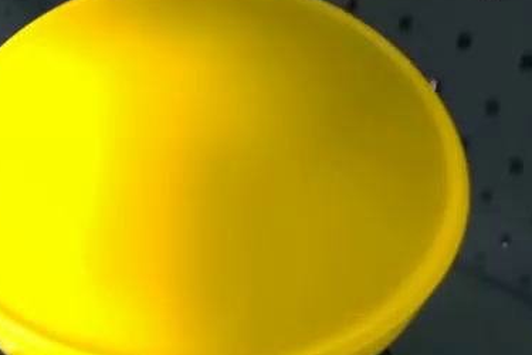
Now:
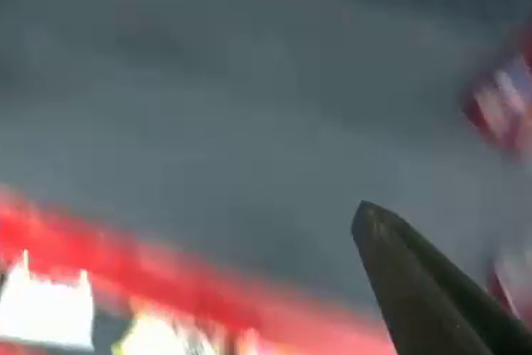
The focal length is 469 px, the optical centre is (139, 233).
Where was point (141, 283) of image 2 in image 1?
out of view
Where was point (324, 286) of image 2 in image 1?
out of view
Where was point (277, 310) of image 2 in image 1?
out of view
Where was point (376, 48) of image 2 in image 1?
out of view
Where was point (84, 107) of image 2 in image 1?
out of view
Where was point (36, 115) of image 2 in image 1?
out of view
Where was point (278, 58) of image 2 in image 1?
out of view
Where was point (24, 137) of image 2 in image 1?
out of view
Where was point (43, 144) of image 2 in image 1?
out of view
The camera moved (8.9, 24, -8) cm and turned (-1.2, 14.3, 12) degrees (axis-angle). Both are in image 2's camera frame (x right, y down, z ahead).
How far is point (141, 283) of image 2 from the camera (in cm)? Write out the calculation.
In image 1: out of view, so can't triangulate
Estimated depth ≈ 26.6 cm
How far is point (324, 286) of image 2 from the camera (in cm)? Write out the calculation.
In image 1: out of view, so can't triangulate
Estimated depth ≈ 25.5 cm
